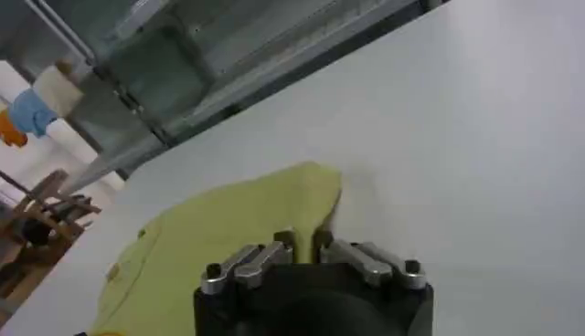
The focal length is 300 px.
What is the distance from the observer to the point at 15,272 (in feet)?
6.001

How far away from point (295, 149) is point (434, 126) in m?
0.156

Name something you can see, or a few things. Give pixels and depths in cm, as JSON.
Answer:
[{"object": "T-shirt", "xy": [210, 246], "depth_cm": 29.9}]

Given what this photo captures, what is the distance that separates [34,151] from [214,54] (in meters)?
1.967

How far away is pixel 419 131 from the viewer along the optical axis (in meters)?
0.255

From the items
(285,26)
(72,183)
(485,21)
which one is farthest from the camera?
(72,183)

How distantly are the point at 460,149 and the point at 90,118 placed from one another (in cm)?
196.8

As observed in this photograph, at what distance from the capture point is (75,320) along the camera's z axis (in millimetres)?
354

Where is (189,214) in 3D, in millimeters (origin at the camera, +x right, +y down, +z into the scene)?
(-132, 50, 375)

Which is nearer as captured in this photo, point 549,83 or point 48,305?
point 549,83

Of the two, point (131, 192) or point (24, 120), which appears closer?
point (131, 192)

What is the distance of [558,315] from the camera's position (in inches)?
4.84

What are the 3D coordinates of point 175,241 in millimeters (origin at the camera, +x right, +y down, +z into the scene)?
(-140, 78, 349)

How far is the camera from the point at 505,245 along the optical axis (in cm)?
15.4

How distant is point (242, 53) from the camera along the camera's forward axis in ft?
4.349

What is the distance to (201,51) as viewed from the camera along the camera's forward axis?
53.18 inches

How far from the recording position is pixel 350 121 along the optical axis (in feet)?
1.085

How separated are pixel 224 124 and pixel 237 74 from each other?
2.331 ft
